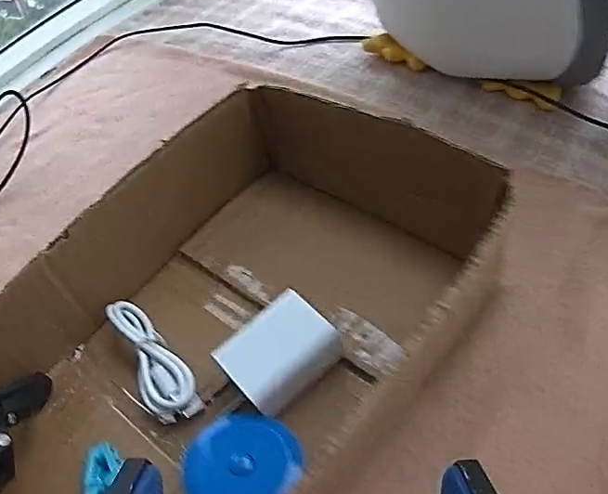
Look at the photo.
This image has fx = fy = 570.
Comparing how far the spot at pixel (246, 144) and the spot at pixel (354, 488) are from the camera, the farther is the spot at pixel (246, 144).
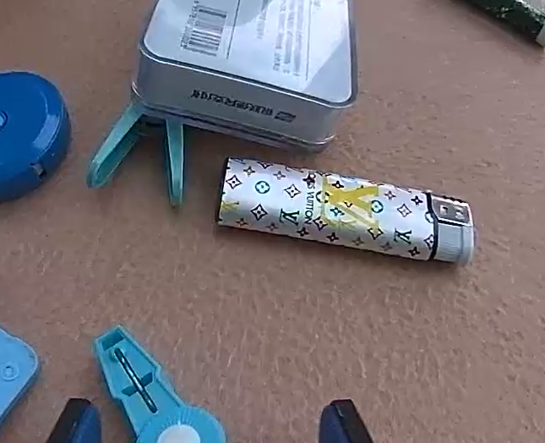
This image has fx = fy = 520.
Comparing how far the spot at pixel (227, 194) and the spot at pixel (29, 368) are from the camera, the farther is the spot at pixel (227, 194).
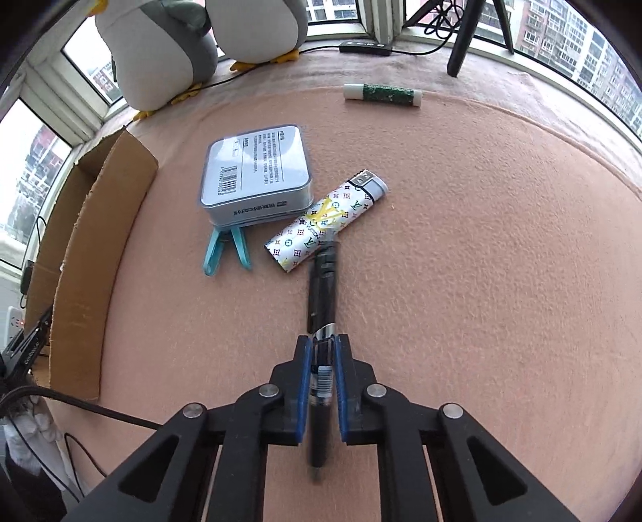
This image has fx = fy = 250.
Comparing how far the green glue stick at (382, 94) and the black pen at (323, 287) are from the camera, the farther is the green glue stick.
